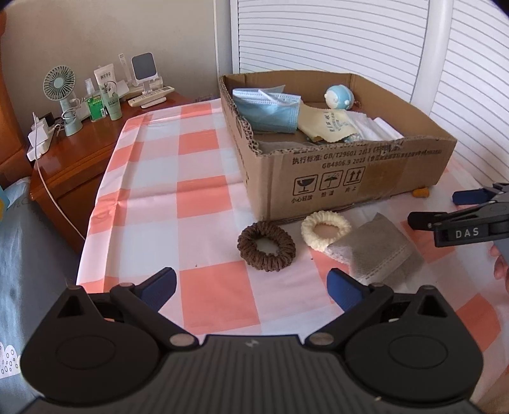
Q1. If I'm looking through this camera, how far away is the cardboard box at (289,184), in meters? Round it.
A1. 0.18 meters

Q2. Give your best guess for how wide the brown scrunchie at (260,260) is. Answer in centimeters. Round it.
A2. 5 centimeters

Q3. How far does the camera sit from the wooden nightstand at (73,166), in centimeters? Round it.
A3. 40 centimeters

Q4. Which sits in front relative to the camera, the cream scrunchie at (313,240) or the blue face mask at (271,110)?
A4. the cream scrunchie

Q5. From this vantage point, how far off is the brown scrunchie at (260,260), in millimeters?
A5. 178 millimeters

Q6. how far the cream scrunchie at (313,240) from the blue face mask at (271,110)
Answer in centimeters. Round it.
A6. 17 centimeters

